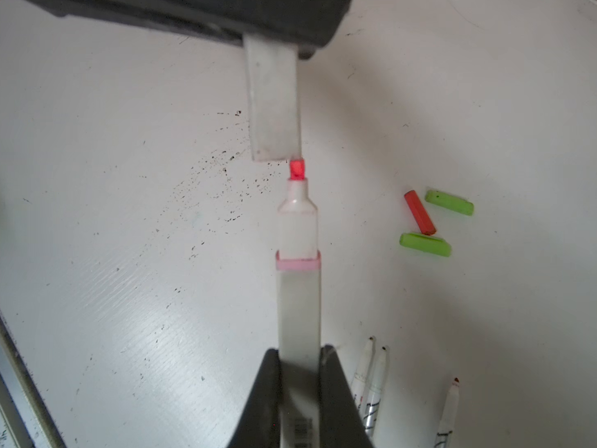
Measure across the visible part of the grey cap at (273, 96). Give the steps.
True size ≈ 1.2 cm
Opposite edges: (248, 98), (297, 95)
Apparent size = √((297 − 248)² + (98 − 95)²) = 49 px
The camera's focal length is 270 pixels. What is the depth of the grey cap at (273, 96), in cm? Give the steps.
Depth = focal length × true size ÷ apparent size = 270 × 1.2 ÷ 49 = 6.6 cm
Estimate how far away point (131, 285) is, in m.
0.24
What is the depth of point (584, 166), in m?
0.29
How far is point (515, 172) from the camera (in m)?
0.28
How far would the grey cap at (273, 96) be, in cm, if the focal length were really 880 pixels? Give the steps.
Depth = focal length × true size ÷ apparent size = 880 × 1.2 ÷ 49 = 21.6 cm
